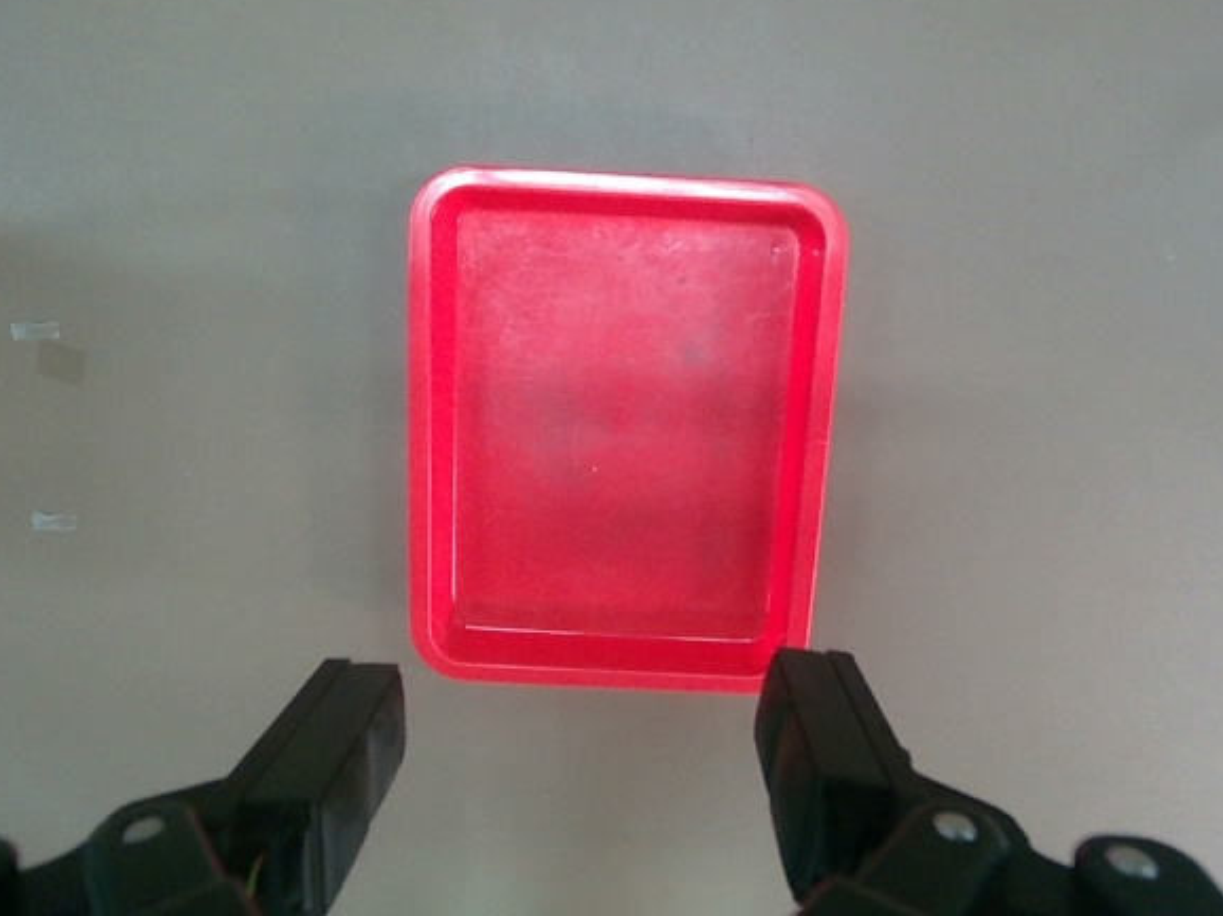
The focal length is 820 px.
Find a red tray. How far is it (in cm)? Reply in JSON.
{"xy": [623, 335], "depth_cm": 53.1}
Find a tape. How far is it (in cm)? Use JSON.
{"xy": [45, 523], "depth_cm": 55.8}
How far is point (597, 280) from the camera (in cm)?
52.4
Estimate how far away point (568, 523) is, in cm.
55.5
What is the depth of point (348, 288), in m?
0.53
